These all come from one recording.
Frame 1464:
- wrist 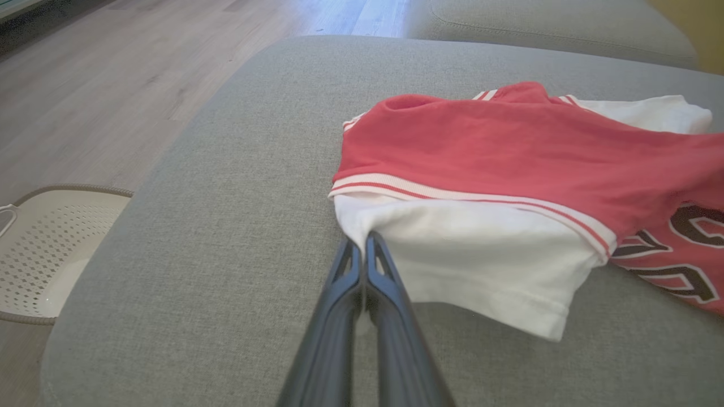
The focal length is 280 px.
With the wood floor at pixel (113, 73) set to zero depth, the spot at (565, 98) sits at -31 in.
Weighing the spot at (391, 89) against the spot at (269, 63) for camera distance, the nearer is the spot at (391, 89).
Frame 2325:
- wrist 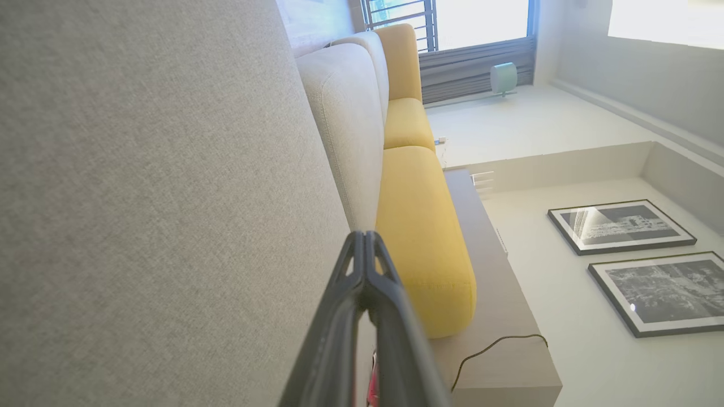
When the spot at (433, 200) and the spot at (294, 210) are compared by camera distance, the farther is the spot at (433, 200).
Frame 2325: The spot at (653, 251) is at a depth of 55 in.
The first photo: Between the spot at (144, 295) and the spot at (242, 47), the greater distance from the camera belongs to the spot at (242, 47).
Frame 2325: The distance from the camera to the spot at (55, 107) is 4 in.
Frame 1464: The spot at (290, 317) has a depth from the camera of 6 in.
